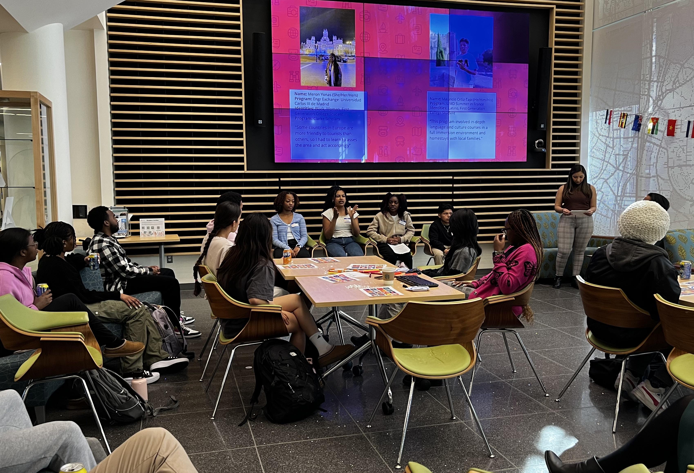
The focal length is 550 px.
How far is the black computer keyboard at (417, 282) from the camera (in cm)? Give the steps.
Endpoints: (397, 279), (435, 282)
Real size ≈ 27.3 cm
Size in pixels = √((435 − 397)² + (282 − 279)²) = 38 px
Distance = focal length × real size ÷ size in pixels = 550 × 27.3 ÷ 38 = 395.1 cm
